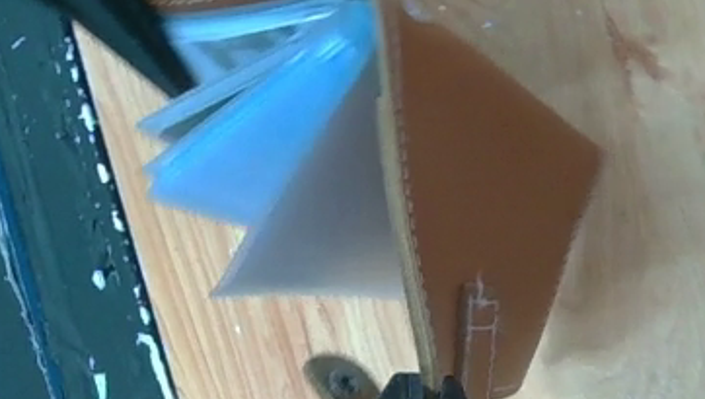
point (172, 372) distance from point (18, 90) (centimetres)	13.8
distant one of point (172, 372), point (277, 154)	point (172, 372)
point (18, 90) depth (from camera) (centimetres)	37.1
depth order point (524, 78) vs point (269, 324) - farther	point (269, 324)
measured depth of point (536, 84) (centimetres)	23.7
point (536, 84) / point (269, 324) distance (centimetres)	12.6
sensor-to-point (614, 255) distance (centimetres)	22.5
